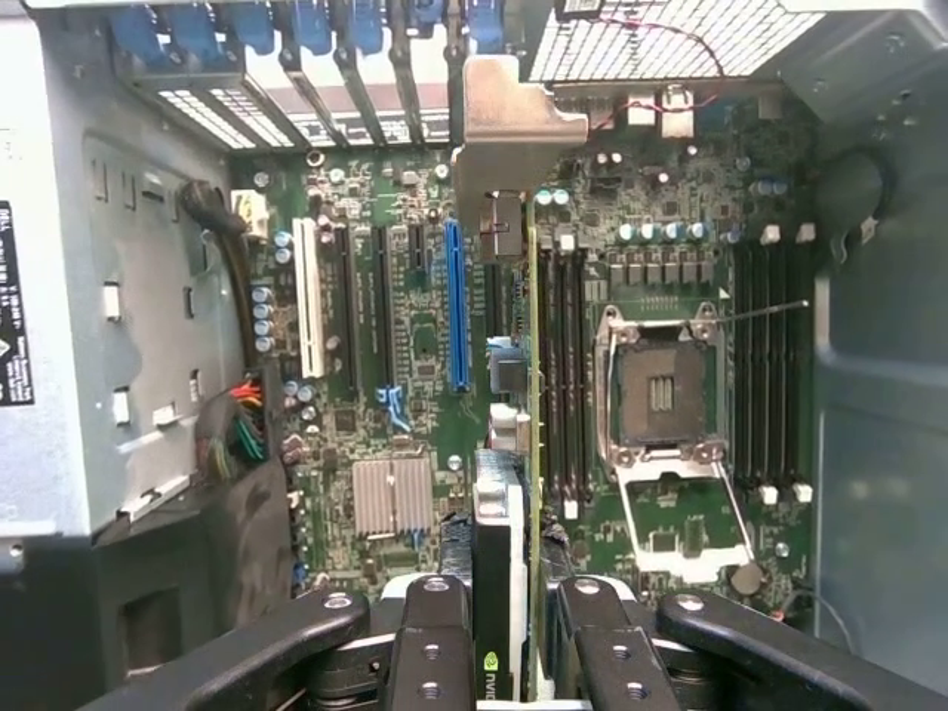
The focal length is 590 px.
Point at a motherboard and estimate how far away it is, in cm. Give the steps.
Position in the image: (670, 280)
Endpoints: (281, 361), (809, 355)
Size in the image = √((809 − 281)² + (361 − 355)²) = 528 px
Physical size ≈ 30.5 cm
Distance = focal length × physical size ÷ size in the image = 590 × 30.5 ÷ 528 = 34.1 cm
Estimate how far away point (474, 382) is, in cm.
33.6
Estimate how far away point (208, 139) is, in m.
0.289
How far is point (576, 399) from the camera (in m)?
0.335
